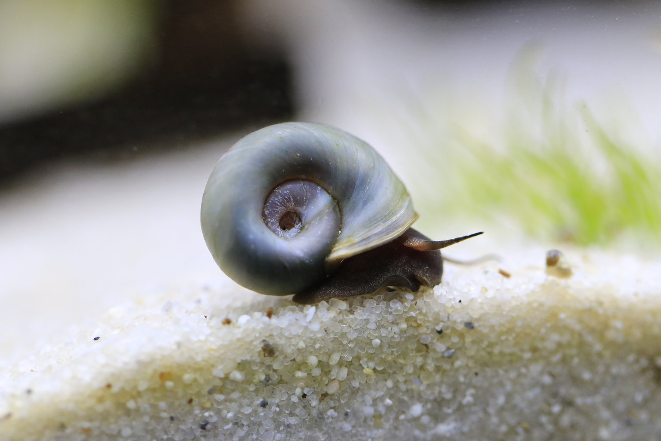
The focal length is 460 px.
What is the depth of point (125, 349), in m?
0.027
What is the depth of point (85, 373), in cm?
2.6
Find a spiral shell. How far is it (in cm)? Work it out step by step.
Location: (299, 206)
Opposite edges: (203, 229), (400, 182)
Apparent size = sqrt((400 - 203)^2 + (229 - 182)^2) = 203 px
Physical size: about 1.3 cm
Distance from the camera = focal length * physical size / apparent size = 460 * 1.3 / 203 = 2.9 cm
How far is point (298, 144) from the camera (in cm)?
3.0
